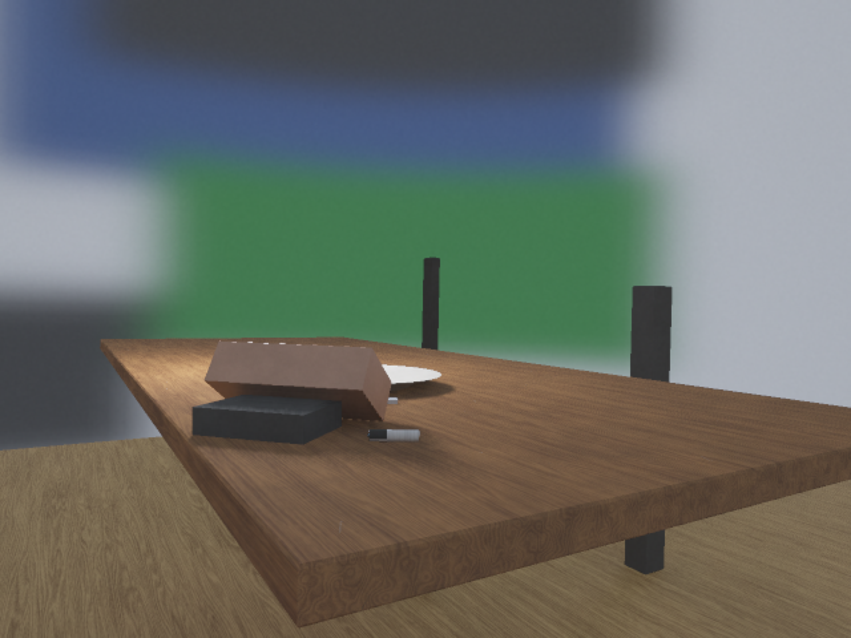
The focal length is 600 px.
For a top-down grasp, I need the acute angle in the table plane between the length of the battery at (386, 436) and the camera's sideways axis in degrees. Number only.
3
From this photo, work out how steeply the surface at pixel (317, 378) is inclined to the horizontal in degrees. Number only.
57
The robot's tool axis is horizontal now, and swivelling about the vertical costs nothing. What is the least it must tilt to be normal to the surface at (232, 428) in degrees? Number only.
0
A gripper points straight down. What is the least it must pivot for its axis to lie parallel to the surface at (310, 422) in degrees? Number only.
1
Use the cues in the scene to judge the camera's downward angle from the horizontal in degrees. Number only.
1
